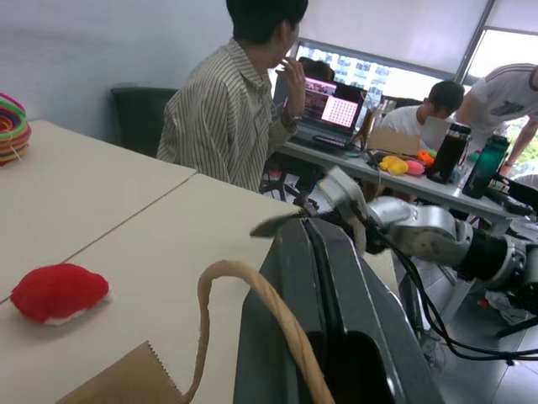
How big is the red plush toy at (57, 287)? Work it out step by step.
Actual size ≈ 5.4 cm
Endpoints: (47, 267), (72, 318)
Apparent size = √((72 - 47)² + (318 - 267)²) = 57 px
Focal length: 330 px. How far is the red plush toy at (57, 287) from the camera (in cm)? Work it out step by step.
Distance from the camera = focal length · actual size / apparent size = 330 · 5.4 / 57 = 31.3 cm
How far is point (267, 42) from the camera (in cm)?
87.0
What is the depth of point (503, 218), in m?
1.046
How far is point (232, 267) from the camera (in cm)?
6.7
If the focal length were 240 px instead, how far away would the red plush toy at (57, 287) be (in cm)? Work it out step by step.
Distance from the camera = focal length · actual size / apparent size = 240 · 5.4 / 57 = 22.7 cm
